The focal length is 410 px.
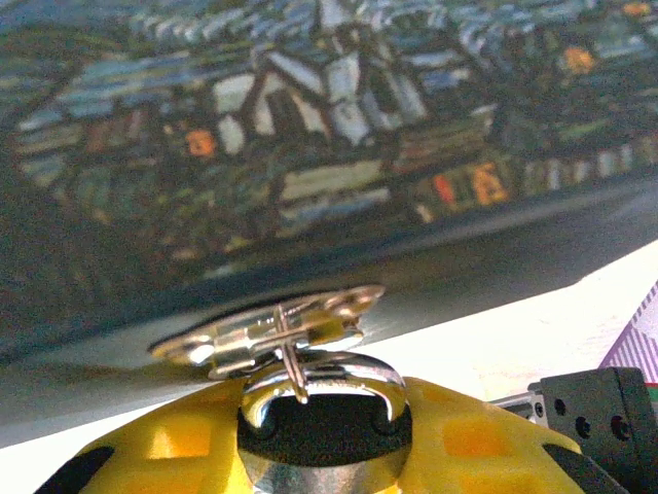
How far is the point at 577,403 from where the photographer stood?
13.2 cm

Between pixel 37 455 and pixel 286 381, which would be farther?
pixel 37 455

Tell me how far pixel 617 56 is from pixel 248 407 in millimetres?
73

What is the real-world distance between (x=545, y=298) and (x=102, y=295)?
1.538 feet

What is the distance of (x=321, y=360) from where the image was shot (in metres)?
0.069

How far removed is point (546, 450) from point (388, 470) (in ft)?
0.086

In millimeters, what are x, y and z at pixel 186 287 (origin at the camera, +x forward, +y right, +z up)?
(45, -15, -4)

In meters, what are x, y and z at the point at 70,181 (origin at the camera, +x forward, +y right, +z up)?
(0.043, -0.027, 0.007)

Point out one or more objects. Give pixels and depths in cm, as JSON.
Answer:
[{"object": "painted tin", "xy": [309, 135], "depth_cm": 4.6}, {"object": "padlock", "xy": [326, 424], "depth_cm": 6.9}, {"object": "shiny shackle", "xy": [327, 368], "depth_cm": 6.8}]

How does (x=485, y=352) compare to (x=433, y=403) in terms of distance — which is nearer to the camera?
(x=433, y=403)

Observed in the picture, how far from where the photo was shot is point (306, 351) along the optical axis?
70mm

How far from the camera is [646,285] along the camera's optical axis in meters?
0.543

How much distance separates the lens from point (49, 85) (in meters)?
0.043

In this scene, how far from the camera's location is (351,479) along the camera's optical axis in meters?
0.069

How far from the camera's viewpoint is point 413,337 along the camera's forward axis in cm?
35.2

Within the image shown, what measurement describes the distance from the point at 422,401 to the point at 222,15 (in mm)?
71

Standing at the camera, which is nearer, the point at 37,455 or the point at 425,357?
the point at 37,455

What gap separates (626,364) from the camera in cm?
63.4
